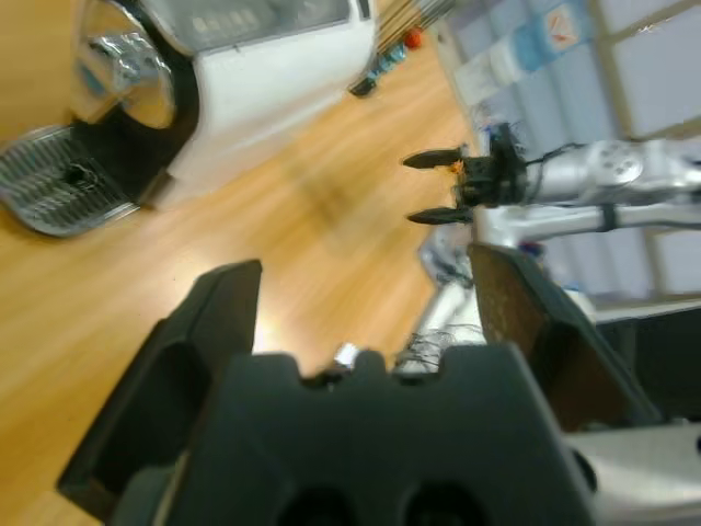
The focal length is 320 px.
how far away is the spot at pixel (295, 235) from the camera in this shot
In centimeters, please.
44.9 centimeters
Give the depth of the spot at pixel (356, 30) relative to the camera. In centimeters, please.
25.3 centimeters
Which one is more in the foreground, the spot at pixel (650, 258) or the spot at pixel (32, 365)?
the spot at pixel (32, 365)
What's the distance to the spot at pixel (526, 115) from the camera position (centimeters)?
230.2 centimeters
Could you estimate how far the spot at pixel (69, 168) is from the camera (centimeters)?
26.3 centimeters
What's the distance from my viewpoint to the spot at pixel (187, 57) (centimeters)?
15.9 centimeters
Tell me the distance between the spot at pixel (187, 57) and the spot at pixel (526, 115). In centimeters, please.
272.2 centimeters
